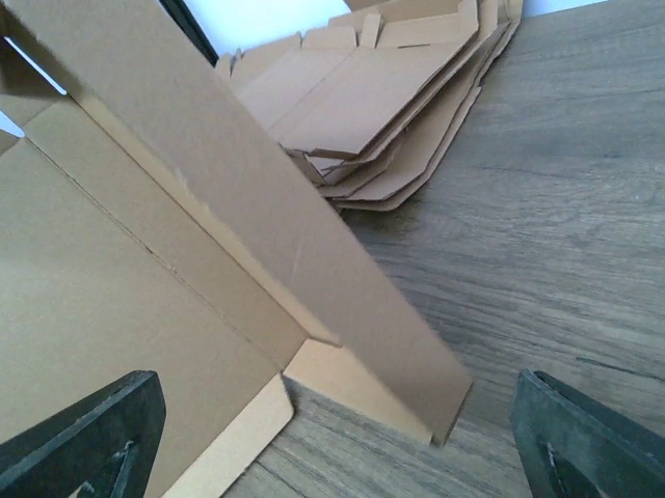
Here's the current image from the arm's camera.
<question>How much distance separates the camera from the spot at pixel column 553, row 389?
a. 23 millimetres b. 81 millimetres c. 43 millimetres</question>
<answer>b</answer>
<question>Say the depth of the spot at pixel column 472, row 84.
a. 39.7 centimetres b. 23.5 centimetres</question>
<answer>a</answer>
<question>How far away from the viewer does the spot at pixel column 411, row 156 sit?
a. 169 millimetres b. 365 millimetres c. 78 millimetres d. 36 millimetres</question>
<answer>b</answer>
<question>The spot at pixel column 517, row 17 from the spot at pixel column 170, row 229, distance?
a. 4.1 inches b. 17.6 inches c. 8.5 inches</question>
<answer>b</answer>
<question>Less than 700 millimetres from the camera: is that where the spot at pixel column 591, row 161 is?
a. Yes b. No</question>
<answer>a</answer>
